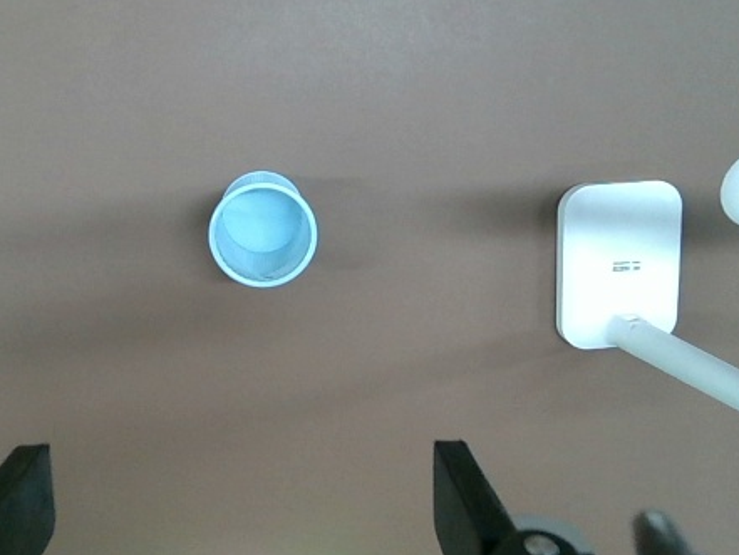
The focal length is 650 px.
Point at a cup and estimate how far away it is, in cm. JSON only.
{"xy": [265, 230], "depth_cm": 62.9}
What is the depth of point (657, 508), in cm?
70.4
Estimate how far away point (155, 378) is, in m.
0.66
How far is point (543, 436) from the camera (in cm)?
68.5
